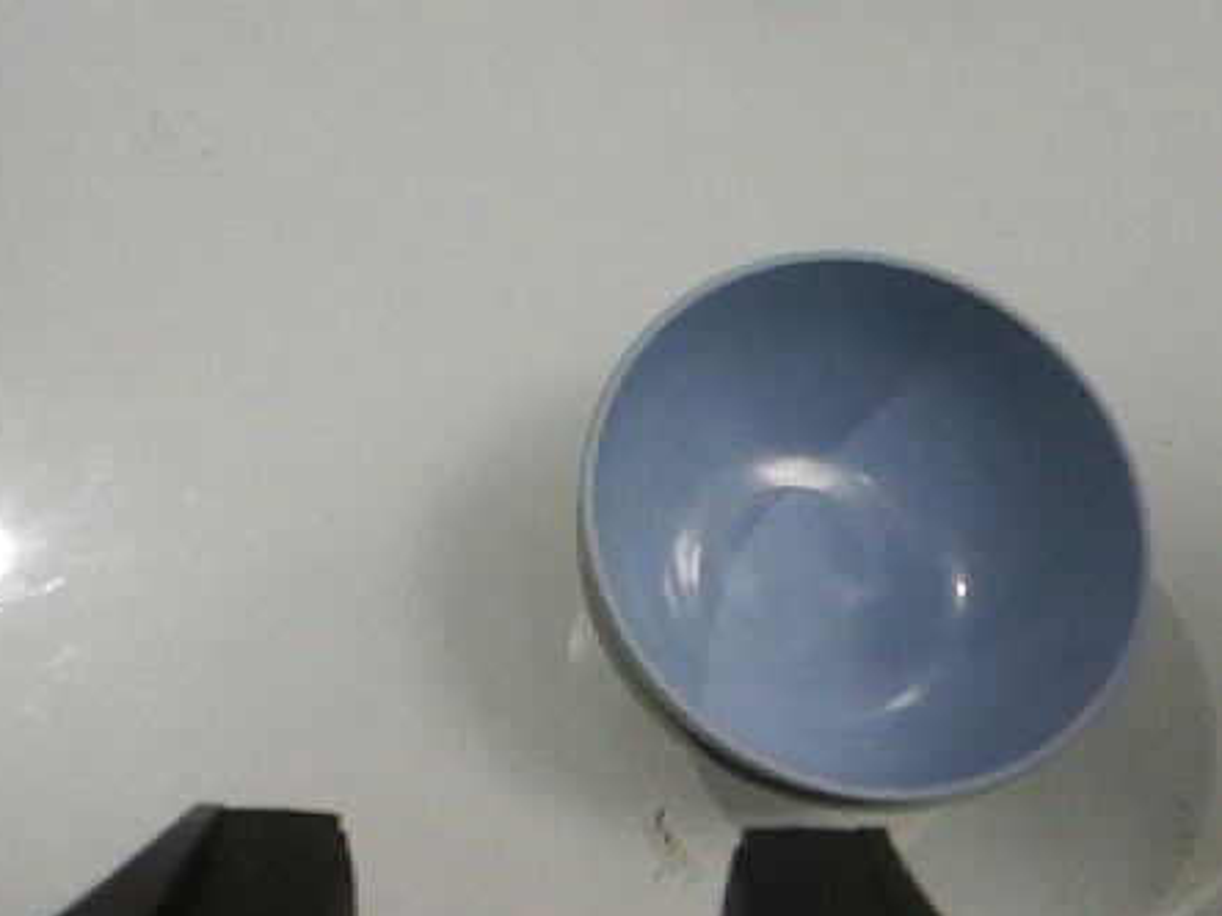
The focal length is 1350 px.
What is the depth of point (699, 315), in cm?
32.6
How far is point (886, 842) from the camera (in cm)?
11.1
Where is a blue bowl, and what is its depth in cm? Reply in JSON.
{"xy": [864, 509], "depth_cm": 36.6}
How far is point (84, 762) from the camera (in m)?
0.36
